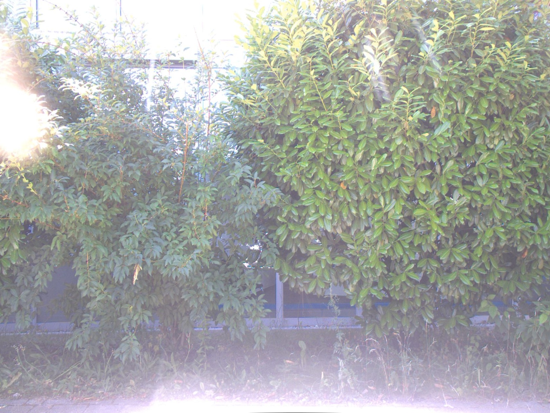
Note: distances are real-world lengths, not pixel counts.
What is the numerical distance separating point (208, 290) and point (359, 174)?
1371 millimetres

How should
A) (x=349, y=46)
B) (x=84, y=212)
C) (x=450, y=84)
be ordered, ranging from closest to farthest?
(x=84, y=212)
(x=450, y=84)
(x=349, y=46)

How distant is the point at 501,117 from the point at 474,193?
60cm

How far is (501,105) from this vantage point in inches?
163

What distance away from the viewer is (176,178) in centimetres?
437

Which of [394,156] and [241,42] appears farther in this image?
[241,42]

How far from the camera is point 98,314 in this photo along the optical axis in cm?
463

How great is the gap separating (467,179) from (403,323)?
129 centimetres

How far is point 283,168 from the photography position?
429 cm

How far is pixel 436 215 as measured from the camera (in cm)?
412

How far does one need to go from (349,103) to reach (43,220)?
2.37 metres

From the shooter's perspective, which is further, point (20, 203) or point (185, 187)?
point (185, 187)

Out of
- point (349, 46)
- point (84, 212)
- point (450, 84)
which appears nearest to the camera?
point (84, 212)

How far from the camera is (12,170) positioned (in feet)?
11.8

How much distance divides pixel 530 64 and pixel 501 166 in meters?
0.74

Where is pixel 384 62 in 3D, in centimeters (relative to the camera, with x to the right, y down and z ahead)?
(80, -100, 404)

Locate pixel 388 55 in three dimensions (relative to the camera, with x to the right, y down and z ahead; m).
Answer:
(0.83, -1.04, 4.00)

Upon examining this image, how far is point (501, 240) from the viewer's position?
4.32 meters

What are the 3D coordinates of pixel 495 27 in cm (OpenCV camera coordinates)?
(162, -125, 401)

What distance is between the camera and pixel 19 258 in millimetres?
4331

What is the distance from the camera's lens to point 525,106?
166 inches

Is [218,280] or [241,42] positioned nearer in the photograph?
[218,280]

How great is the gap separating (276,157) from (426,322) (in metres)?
1.97
